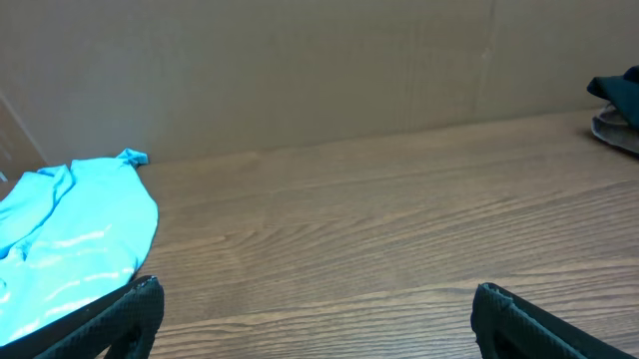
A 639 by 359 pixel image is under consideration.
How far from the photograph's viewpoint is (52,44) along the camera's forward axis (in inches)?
18.81

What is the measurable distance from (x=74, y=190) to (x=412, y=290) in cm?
52.6

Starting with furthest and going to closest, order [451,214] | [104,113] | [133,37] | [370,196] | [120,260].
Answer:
[104,113], [133,37], [370,196], [451,214], [120,260]

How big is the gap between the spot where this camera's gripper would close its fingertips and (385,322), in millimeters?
209

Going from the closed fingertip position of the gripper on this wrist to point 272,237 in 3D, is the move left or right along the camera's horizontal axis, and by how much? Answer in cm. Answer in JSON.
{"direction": "left", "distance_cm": 5.7}

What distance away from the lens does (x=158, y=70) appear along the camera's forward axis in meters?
0.517

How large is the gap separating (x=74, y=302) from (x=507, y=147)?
2.022ft

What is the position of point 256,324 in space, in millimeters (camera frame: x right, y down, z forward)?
(-57, 127, 284)

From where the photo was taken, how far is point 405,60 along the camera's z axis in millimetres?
564

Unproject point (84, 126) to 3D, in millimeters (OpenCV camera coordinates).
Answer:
(-406, -93, 551)

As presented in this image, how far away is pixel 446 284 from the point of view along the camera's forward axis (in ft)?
1.001

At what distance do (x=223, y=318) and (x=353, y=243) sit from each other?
0.156 m

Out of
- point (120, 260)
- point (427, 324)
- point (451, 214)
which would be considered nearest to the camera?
point (427, 324)

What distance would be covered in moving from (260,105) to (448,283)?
41.9 centimetres

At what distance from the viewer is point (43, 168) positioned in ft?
1.904

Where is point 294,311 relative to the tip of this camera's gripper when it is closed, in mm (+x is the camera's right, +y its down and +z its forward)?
(-24, 86, 198)

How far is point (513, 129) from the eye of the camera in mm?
604

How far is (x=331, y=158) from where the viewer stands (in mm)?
563

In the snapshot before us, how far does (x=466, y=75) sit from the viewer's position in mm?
595

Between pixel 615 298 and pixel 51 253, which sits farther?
pixel 51 253

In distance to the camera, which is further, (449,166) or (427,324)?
(449,166)

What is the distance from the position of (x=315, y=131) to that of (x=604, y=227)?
43.8 cm

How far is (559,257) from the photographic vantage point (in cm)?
32.2

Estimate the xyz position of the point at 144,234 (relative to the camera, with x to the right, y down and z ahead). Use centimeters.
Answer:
(-22.2, 6.9, 40.5)

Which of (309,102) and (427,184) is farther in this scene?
(309,102)

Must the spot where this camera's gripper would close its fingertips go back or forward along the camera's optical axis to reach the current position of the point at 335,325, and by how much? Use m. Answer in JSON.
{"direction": "forward", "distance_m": 0.182}

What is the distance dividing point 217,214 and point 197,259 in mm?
86
